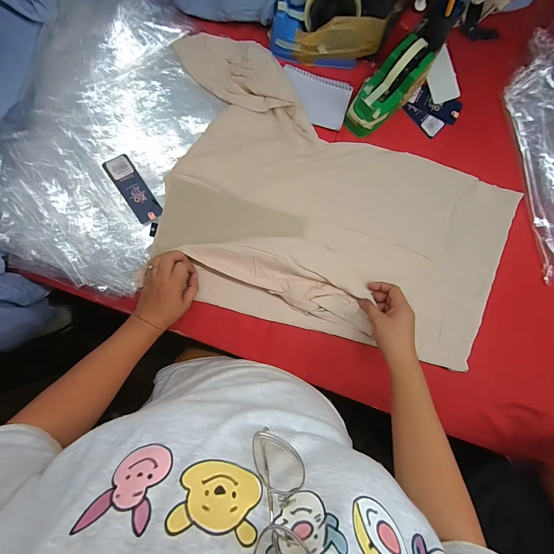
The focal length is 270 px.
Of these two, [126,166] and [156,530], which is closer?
[156,530]

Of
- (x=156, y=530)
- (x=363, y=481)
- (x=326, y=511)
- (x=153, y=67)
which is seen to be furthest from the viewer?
(x=153, y=67)

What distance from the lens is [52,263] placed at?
463mm

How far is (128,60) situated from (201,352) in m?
0.557

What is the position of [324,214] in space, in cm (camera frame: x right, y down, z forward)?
(9.8, -12.8, 55.1)

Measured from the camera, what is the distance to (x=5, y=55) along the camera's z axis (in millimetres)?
382

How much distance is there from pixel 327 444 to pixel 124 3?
0.690 m

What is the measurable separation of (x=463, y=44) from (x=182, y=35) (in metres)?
0.517

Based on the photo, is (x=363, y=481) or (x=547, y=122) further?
(x=547, y=122)

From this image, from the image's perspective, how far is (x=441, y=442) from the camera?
1.193 ft

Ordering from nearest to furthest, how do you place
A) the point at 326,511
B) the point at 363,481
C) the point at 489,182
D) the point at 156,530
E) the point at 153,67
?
the point at 156,530
the point at 326,511
the point at 363,481
the point at 153,67
the point at 489,182

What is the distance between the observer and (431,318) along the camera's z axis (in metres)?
0.548

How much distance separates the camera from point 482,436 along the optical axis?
0.593 meters

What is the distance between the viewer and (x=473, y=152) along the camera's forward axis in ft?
1.727

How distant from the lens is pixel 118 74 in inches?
18.07

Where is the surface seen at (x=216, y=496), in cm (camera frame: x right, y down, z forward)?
(-4.0, 14.7, 18.1)

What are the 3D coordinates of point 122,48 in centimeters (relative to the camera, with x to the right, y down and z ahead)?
(-25.7, -38.1, 45.0)

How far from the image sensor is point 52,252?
44.7 cm

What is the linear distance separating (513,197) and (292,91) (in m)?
0.465

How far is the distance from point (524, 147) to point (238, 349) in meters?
0.659

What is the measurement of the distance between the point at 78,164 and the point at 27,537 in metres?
0.494

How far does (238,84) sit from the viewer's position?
1.584ft

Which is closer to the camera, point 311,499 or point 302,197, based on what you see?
point 311,499
